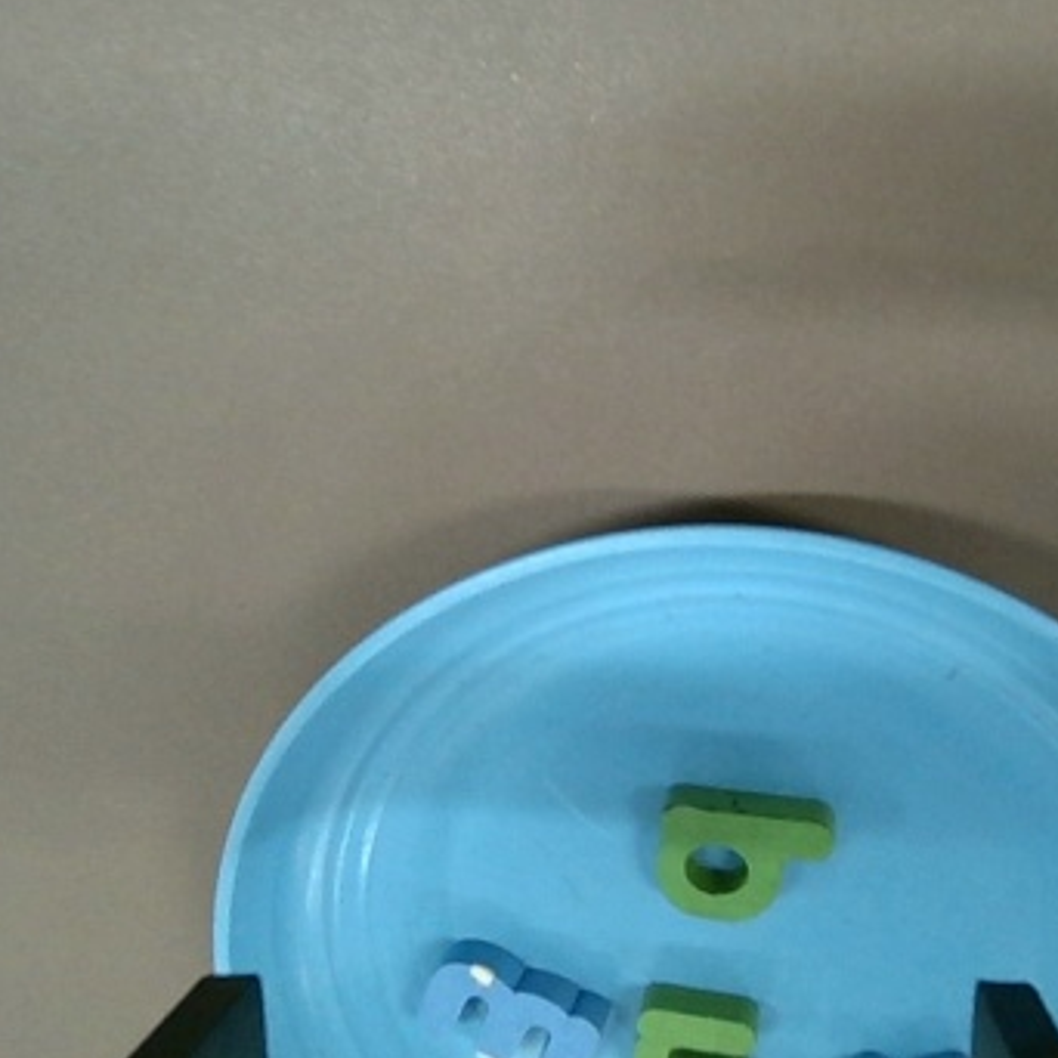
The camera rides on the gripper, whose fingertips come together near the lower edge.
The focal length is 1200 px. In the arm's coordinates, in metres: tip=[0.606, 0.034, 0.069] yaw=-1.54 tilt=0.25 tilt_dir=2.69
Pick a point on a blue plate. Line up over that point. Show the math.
Blue plate: pixel (468, 784)
Going straight down, the gripper lands at: (676, 826)
Error right in the picture ~ -0.042 m
Error up in the picture ~ 0.003 m
Picture right, in the arm's axes = (cos(yaw), sin(yaw)) = (cos(-1.54), sin(-1.54)) = (0.031, -1.000)
Picture up, in the arm's axes = (-sin(yaw), cos(yaw)) = (1.000, 0.031)
Move = error right * picture right + error up * picture up = -0.042 * (0.031, -1.000) + 0.003 * (1.000, 0.031) = (0.002, 0.042) m
New position = tip + move = (0.606, 0.034) + (0.002, 0.042) = (0.608, 0.076) m
Length of the move = sqrt(0.002**2 + 0.042**2) = 0.042 m
Lined up to begin with (within 0.02 m)? 0.042 >= 0.02, so no
